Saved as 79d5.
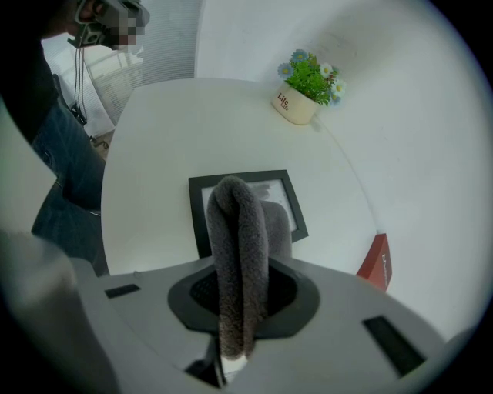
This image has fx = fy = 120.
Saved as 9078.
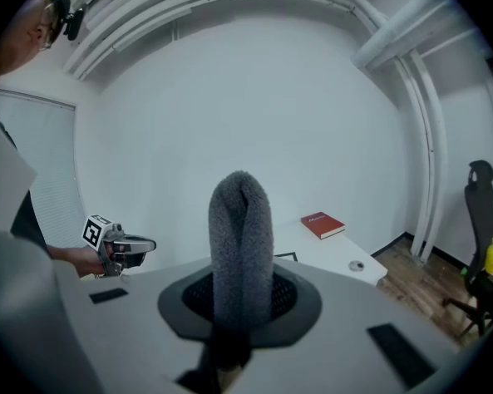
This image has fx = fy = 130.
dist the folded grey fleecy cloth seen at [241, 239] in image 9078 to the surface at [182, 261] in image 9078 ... 1.123 m
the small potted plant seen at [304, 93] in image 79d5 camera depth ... 0.214 m
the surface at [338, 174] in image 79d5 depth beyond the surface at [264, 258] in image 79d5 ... 0.185 m
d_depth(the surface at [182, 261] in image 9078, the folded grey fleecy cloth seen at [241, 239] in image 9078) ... 0.839 m
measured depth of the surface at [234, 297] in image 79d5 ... 0.066 m
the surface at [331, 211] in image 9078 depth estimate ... 0.841 m
